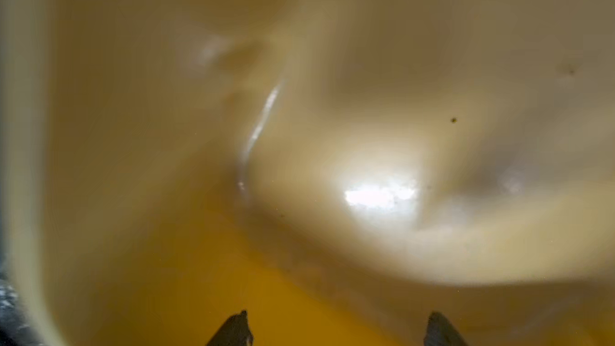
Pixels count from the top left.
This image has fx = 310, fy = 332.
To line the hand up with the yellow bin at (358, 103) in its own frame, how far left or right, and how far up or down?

0.8 centimeters to the right, 5.7 centimeters up.

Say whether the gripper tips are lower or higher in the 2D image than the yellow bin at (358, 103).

Lower.

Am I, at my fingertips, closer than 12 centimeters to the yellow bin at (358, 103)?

Yes.

